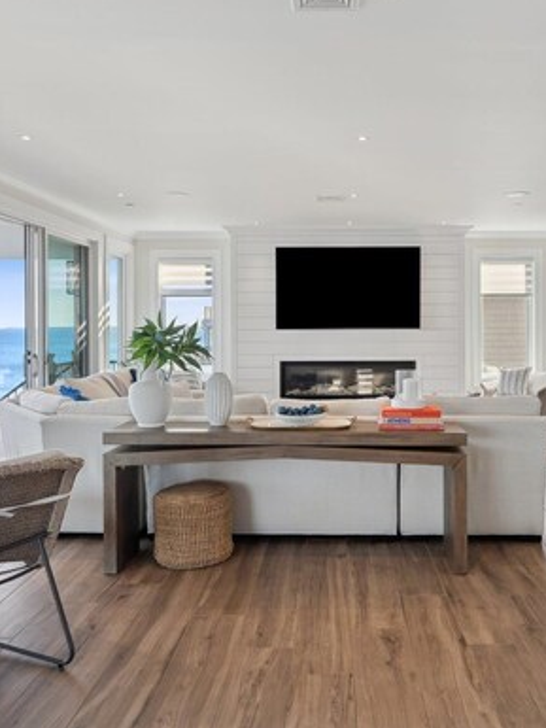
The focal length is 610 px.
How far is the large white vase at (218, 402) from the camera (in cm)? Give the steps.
Opposite edges: (218, 370), (218, 427)
Actual span ≈ 31.3 cm
Span in the image = 427 − 370 = 57 px
Distance from the camera = focal length × actual span ÷ span in the image = 610 × 31.3 ÷ 57 = 335.0 cm
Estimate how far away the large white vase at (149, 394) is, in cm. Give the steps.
Opposite edges: (149, 367), (149, 428)
Actual span ≈ 33.1 cm
Span in the image = 428 − 367 = 61 px
Distance from the camera = focal length × actual span ÷ span in the image = 610 × 33.1 ÷ 61 = 331.0 cm
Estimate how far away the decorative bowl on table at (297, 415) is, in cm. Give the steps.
Opposite edges: (275, 414), (326, 412)
Actual span ≈ 28.4 cm
Span in the image = √((326 − 275)² + (414 − 412)²) = 51 px
Distance from the camera = focal length × actual span ÷ span in the image = 610 × 28.4 ÷ 51 = 339.7 cm
